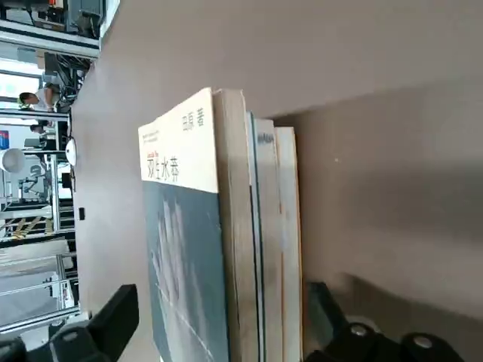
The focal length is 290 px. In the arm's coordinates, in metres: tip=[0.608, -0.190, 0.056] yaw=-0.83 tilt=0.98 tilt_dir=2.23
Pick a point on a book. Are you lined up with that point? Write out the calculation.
Book: at (193, 152)
Where the gripper would land if lowered vertically: (262, 275)
Offset right in the picture ≈ -0.016 m
Offset up in the picture ≈ 0.071 m
Picture right, in the arm's axes = (cos(yaw), sin(yaw)) = (cos(-0.83), sin(-0.83)) = (0.675, -0.738)
Picture up, in the arm's axes = (-sin(yaw), cos(yaw)) = (0.738, 0.675)
Move = offset right × picture right + offset up × picture up = -0.016 × (0.675, -0.738) + 0.071 × (0.738, 0.675) = (0.042, 0.060) m
Target = tip + move = (0.608, -0.190) + (0.042, 0.060) = (0.650, -0.130) m
Length of the move = √(0.042² + 0.060²) = 0.073 m
Lined up (within 0.02 m)? 0.073 ≥ 0.02, so no
